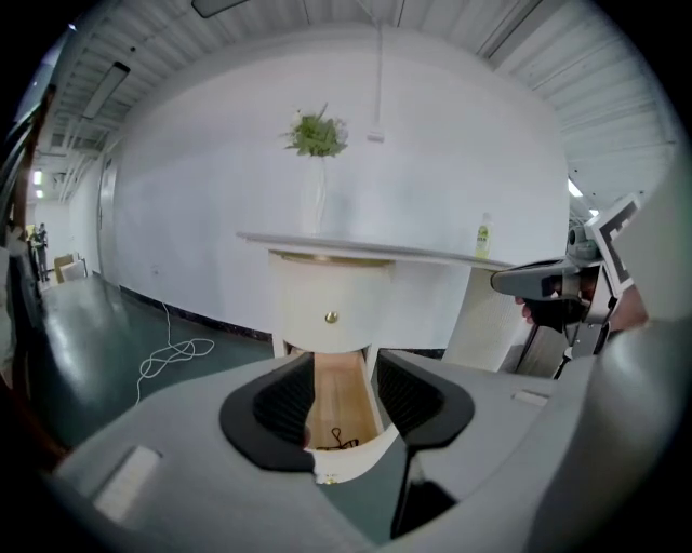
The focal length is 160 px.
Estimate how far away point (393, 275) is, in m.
0.434
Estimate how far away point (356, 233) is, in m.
0.847
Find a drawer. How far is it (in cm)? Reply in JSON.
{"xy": [332, 302], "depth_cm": 35.5}
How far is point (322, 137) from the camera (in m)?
0.341
